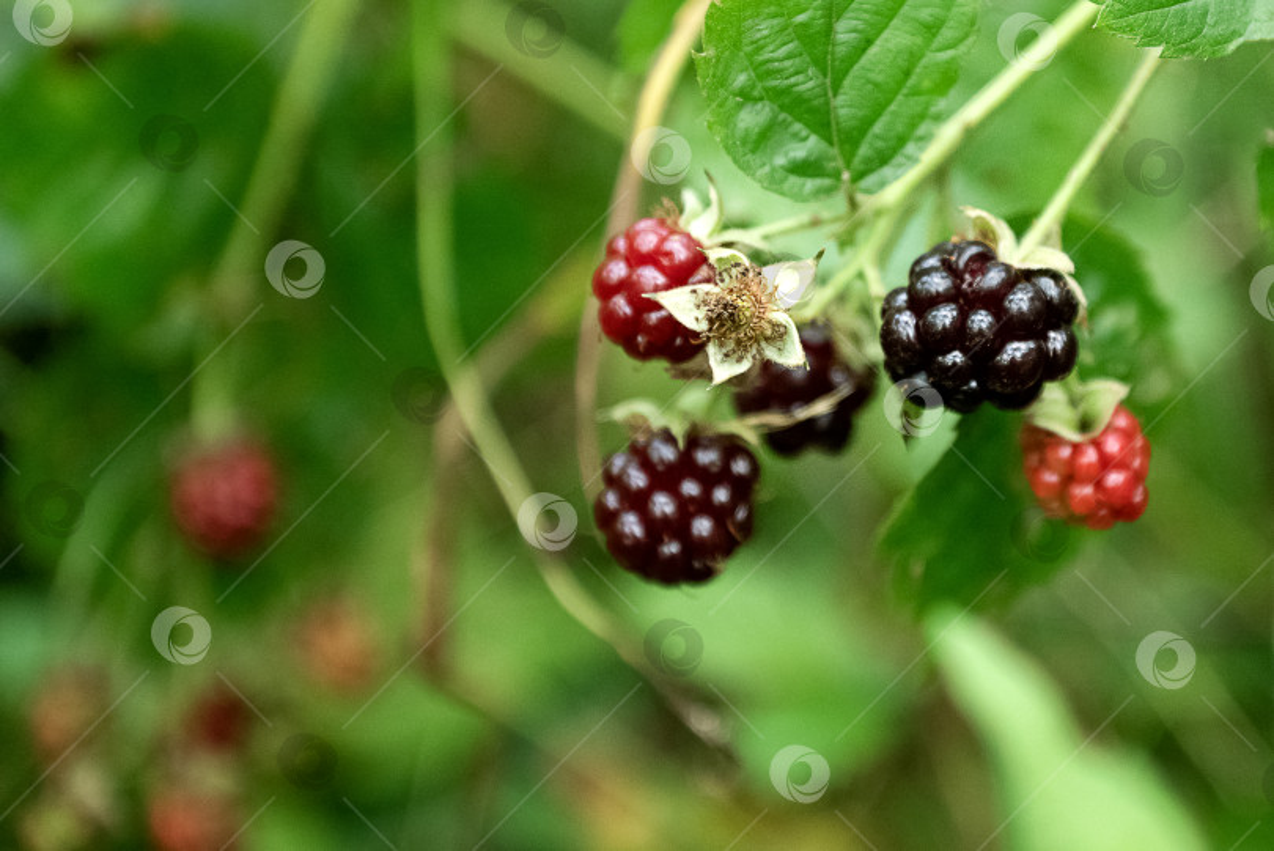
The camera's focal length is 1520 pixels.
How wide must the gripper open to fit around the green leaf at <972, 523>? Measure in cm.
2.4cm

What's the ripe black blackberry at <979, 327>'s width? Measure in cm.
1.8cm

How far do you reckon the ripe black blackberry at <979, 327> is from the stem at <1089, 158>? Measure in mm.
21mm

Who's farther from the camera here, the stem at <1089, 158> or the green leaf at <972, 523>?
the green leaf

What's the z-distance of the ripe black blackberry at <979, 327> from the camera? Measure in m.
0.138m

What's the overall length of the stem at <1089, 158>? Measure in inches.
0.9in

